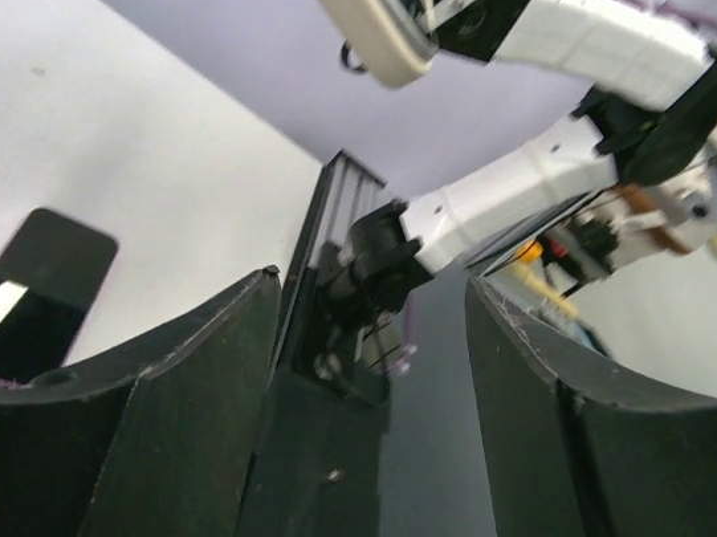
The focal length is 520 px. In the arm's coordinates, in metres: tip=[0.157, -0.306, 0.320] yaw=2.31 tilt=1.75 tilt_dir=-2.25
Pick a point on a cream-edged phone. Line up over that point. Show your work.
Cream-edged phone: at (58, 265)
Where the gripper would land: below the image
Gap right in the image ≈ -0.089 m
Gap up in the image ≈ 0.188 m
Image right, in the arm's axes = (cos(yaw), sin(yaw)) = (cos(2.31), sin(2.31)) = (-0.674, 0.739)
Image up, in the arm's axes = (-sin(yaw), cos(yaw)) = (-0.739, -0.674)
Move = gap right · image right + gap up · image up = -0.089 · (-0.674, 0.739) + 0.188 · (-0.739, -0.674) = (-0.079, -0.192) m
Goal = tip + move = (0.157, -0.306) + (-0.079, -0.192) = (0.078, -0.498) m
Length of the move = √((-0.079)² + (-0.192)²) = 0.208 m
Lined up before the move (within 0.02 m)? 0.208 ≥ 0.02, so no
